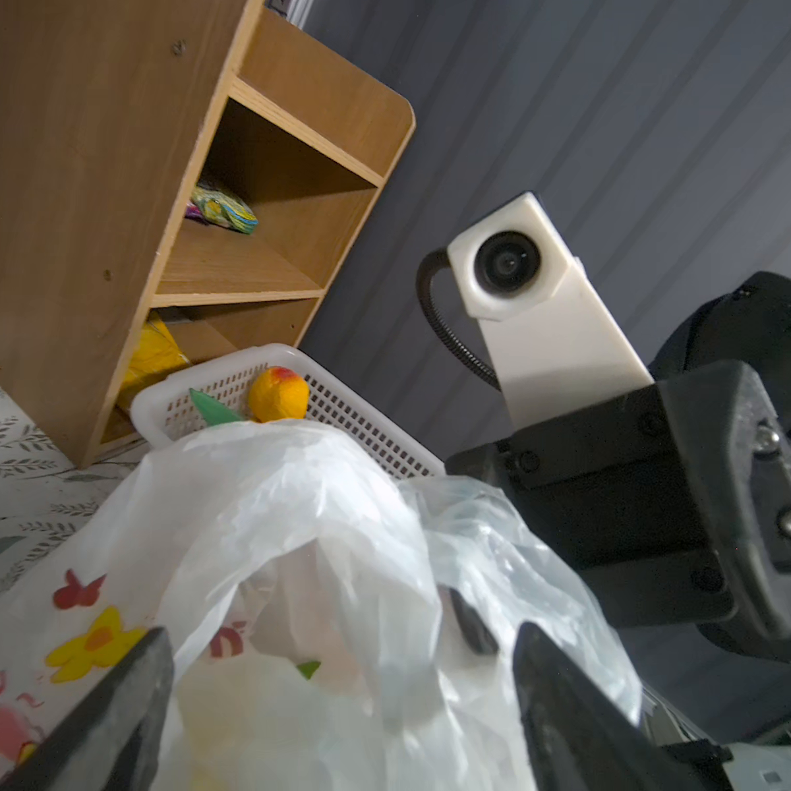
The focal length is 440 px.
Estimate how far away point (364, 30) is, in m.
0.567
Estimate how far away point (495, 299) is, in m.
0.158
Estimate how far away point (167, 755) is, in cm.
10.7
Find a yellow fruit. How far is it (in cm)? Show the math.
Pixel: (281, 391)
Edge pixels: (247, 396), (309, 390)
Apparent size = √((309 - 247)² + (396 - 390)²) = 62 px
Physical size ≈ 6.7 cm
Depth = focal length × physical size / apparent size = 440 × 6.7 / 62 = 47.5 cm
